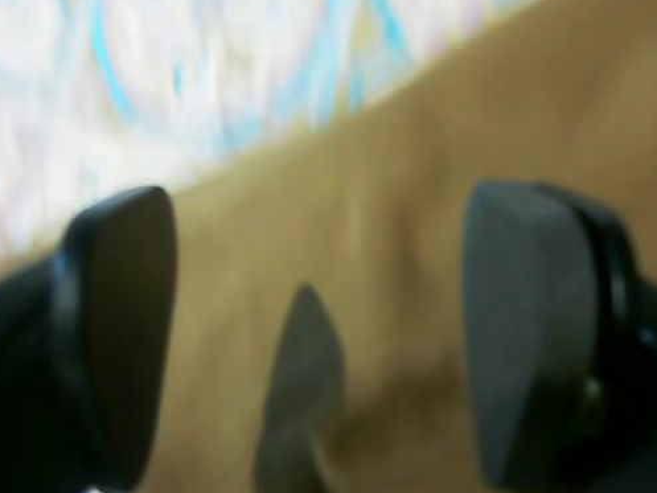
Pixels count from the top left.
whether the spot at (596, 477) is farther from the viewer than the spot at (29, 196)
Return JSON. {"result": false}
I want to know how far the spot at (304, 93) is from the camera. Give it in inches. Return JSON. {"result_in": 8.5}
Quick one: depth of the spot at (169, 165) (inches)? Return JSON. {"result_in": 8.9}
